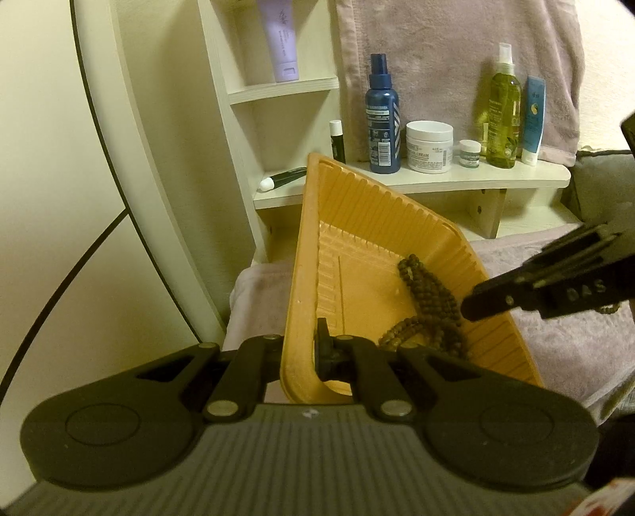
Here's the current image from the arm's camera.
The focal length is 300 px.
Q1. Can you tell if the blue spray bottle at 384,119 is closer to the camera than the spot at pixel 496,286?
A1. no

Q2. Report the depth value at the orange tray at 357,222.
A2. roughly 32.3 centimetres

Q3. depth of the yellow-green bottle at 503,107
A3. roughly 29.8 centimetres

Q4. Compute the norm of the vector from the yellow-green bottle at 503,107 to the orange tray at 357,222.
A4. roughly 26.2 centimetres

Q5. From this vantage point, how far off is the pale shelf at 436,181?
A5. roughly 32.7 centimetres

Q6. Based on this photo, what's the distance between the white cream jar at 430,145 and the pale shelf at 436,181?
A6. roughly 4.5 centimetres

